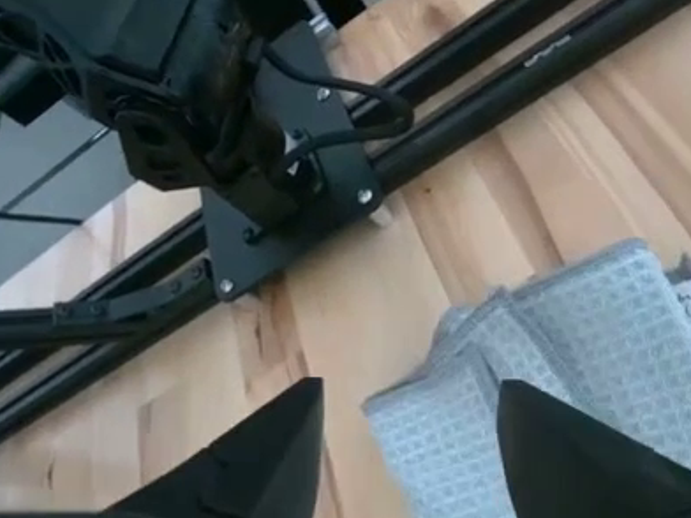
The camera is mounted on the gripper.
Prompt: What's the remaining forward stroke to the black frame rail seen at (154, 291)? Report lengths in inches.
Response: 10.8

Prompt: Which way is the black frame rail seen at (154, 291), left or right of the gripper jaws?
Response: left

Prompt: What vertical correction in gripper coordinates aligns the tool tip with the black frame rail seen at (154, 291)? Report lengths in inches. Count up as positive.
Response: -2.9

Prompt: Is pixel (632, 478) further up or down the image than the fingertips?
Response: down

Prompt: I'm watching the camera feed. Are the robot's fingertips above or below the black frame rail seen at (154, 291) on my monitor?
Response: below

